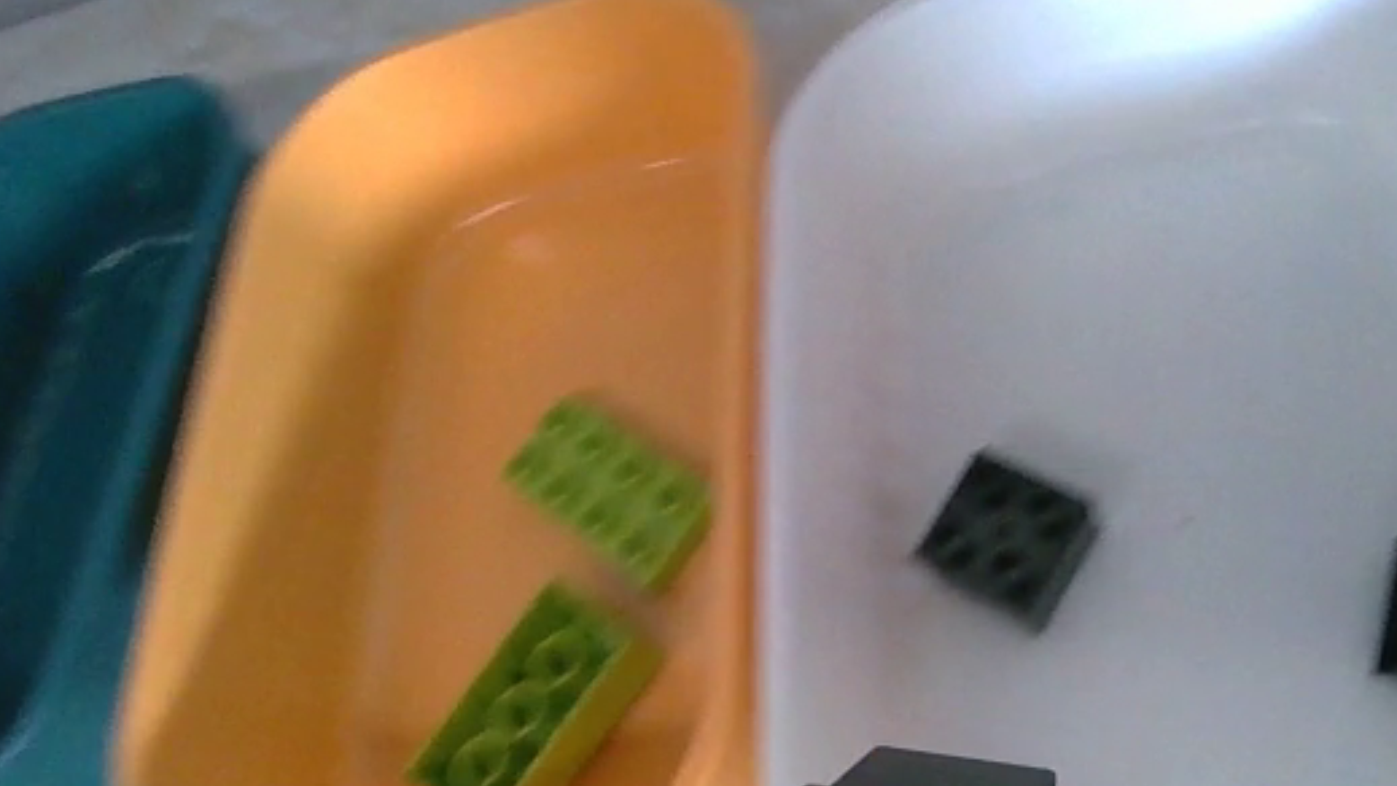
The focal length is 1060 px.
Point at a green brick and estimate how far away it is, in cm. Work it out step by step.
Location: (633, 502)
Edges: (582, 531), (651, 445)
Apparent size = √((651 − 582)² + (531 − 445)²) = 110 px
Actual size ≈ 3.0 cm
Distance from the camera = focal length × actual size / apparent size = 1060 × 3.0 / 110 = 28.9 cm
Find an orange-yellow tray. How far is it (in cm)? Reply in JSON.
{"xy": [507, 219], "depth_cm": 35.7}
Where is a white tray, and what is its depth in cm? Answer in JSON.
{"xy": [1236, 213], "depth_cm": 27.3}
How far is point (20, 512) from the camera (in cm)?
39.3
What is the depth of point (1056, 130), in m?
0.283
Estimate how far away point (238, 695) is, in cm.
27.7
